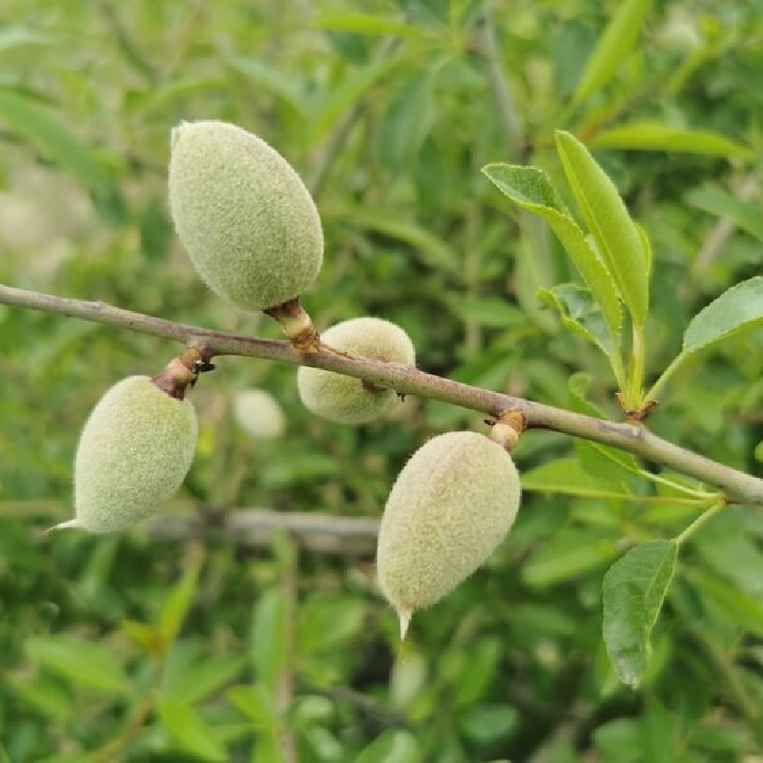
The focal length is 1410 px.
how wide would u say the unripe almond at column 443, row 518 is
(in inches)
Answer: About 0.7 inches.
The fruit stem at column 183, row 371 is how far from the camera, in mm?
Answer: The fruit stem at column 183, row 371 sits about 206 millimetres away.
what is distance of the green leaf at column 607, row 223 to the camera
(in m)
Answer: Looks like 0.203 metres.
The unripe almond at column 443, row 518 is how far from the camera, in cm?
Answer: Approximately 19.5 centimetres.
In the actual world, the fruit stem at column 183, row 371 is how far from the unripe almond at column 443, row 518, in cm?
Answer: It's about 4.4 centimetres.
